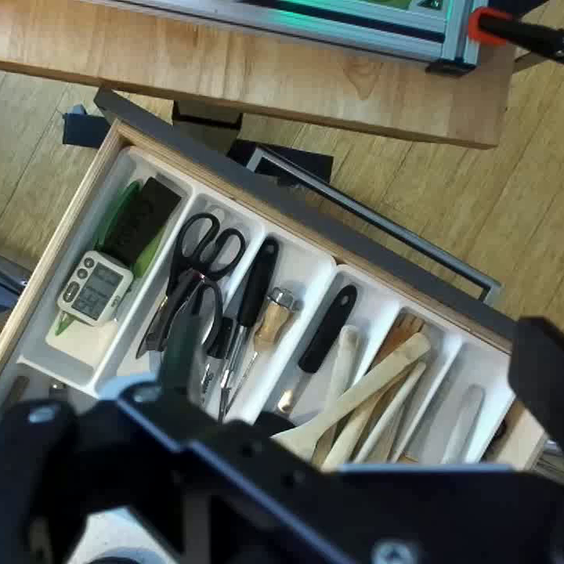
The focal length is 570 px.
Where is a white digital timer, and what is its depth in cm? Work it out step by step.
Pixel: (102, 276)
Opposite edges: (79, 320), (112, 258)
Apparent size = √((112 − 79)² + (320 − 258)²) = 70 px
Real size ≈ 8.4 cm
Depth = focal length × real size / apparent size = 570 × 8.4 / 70 = 68.4 cm
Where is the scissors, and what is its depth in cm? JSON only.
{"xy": [196, 276], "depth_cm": 68.0}
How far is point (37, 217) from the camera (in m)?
1.478
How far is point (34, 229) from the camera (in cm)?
148.0
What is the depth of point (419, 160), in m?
1.484
